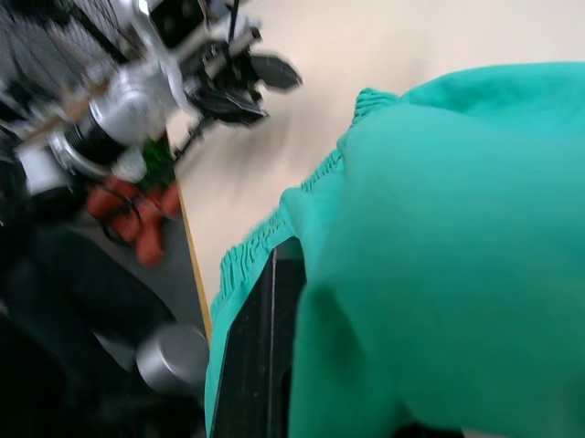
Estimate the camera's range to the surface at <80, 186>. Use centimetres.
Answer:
36
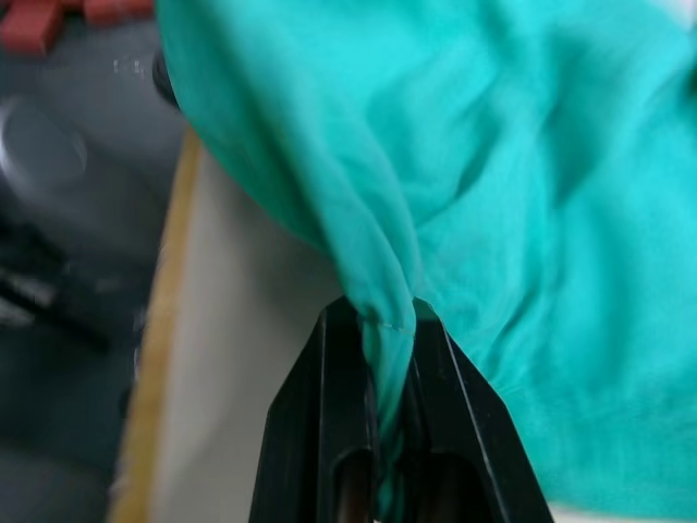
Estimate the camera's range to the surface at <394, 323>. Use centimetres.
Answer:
7
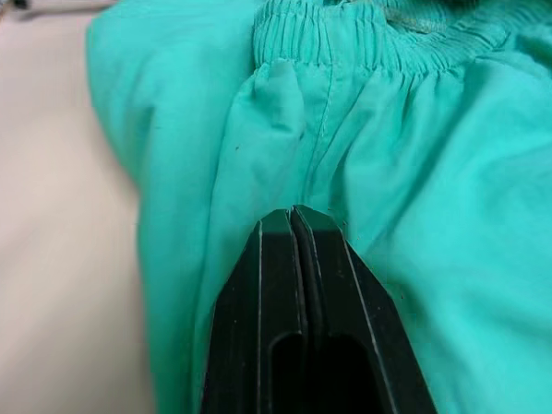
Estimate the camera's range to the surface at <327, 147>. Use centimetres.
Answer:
11
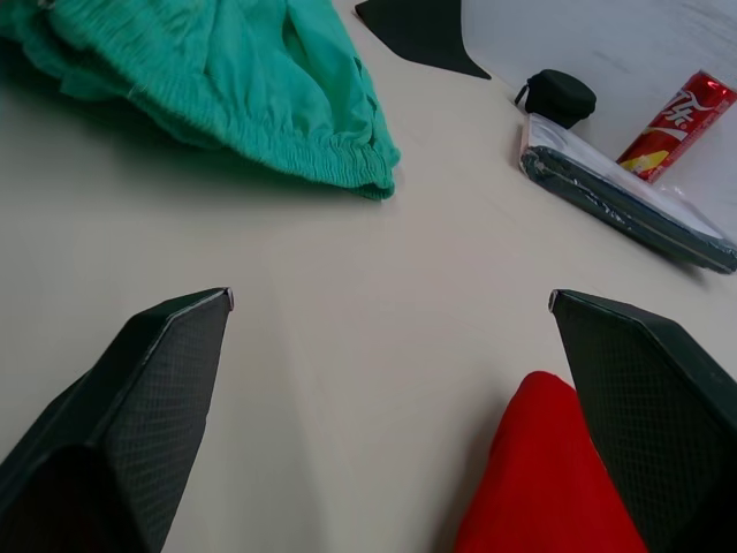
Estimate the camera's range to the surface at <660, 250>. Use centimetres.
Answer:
44
